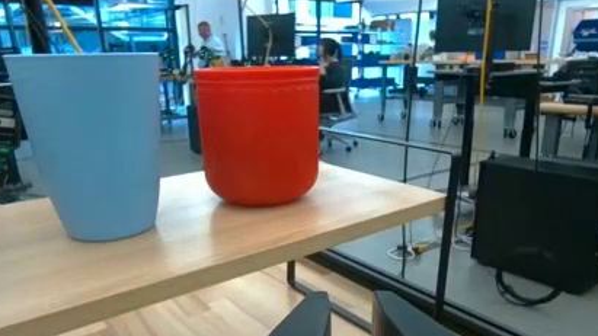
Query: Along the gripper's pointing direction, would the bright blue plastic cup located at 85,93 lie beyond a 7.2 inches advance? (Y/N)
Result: N.
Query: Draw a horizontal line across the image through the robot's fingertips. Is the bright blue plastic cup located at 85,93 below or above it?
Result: Above.
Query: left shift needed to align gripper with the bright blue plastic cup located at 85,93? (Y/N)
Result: Y.
